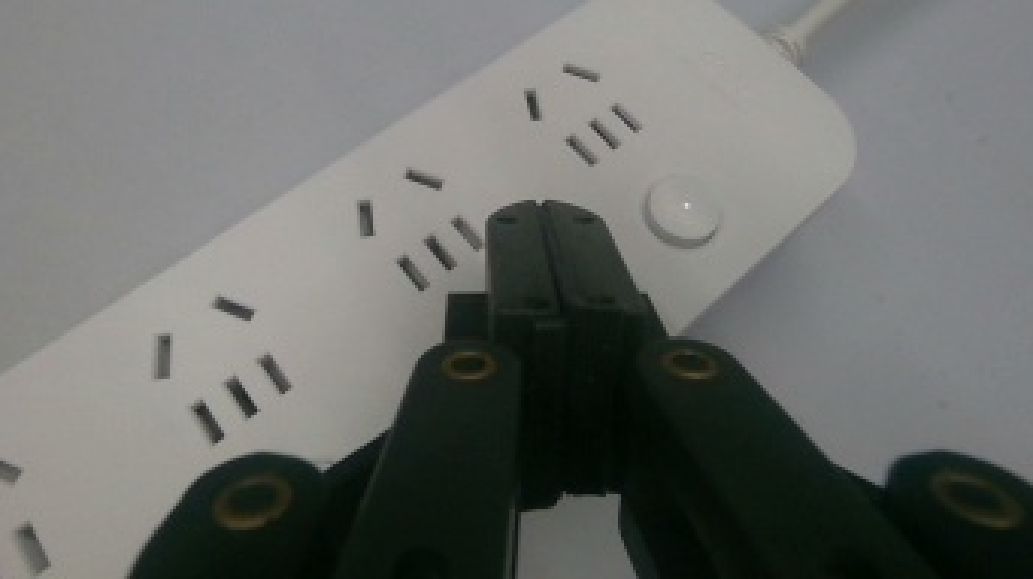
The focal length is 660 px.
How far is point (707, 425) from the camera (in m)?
0.060
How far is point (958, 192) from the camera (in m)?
0.169
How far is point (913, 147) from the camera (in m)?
0.175
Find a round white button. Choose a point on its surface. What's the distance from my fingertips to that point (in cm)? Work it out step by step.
Where the fingertips would meet: at (520, 253), depth: about 11.2 cm
Round white button: at (683, 213), depth: about 12.7 cm
Forward = object depth - fingertip depth = 12.7 - 11.2 = 1.5 cm
Right of the fingertips: about 3.2 cm
Down from the fingertips: about -0.7 cm
Straight-line distance = sqrt(forward^2 + right^2 + down^2) = sqrt(1.5^2 + 3.2^2 + (-0.7)^2) = 3.6 cm
